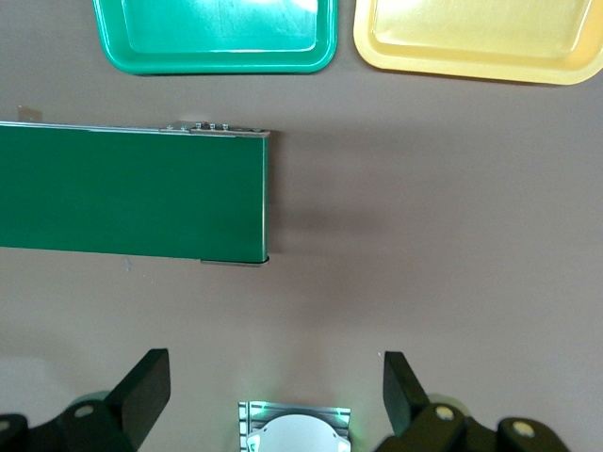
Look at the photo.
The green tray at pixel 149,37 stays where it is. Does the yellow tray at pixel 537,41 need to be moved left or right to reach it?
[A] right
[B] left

B

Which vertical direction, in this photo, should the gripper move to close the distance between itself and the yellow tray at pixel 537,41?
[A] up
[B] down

A

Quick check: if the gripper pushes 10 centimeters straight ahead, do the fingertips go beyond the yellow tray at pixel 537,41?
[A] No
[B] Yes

A

